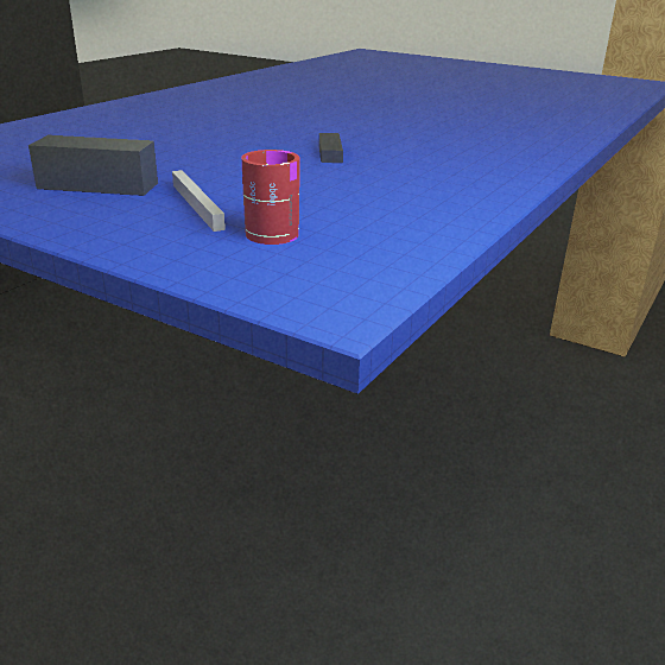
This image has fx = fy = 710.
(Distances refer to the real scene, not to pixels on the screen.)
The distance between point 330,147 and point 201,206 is 0.236 meters.
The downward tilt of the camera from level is 29°.
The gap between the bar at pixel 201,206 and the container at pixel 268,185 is 0.020 meters.
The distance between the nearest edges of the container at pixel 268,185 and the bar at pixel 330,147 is 0.208 meters.
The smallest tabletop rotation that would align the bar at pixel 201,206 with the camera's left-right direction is 64°.
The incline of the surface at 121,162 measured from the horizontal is 90°.
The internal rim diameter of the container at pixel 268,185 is 0.040 meters.
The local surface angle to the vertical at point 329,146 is 88°.
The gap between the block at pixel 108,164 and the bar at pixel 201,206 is 0.018 meters.
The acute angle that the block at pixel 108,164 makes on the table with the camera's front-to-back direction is 84°.
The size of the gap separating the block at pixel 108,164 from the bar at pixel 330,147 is 0.192 meters.
